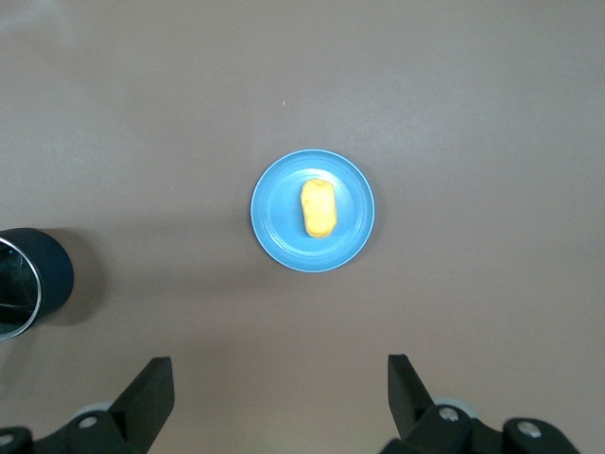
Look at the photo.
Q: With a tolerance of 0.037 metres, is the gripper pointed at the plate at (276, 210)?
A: nope
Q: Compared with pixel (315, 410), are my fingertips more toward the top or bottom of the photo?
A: Top.
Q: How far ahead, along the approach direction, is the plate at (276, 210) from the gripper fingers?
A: Approximately 44.3 centimetres.
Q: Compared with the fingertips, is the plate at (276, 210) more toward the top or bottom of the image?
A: Top.
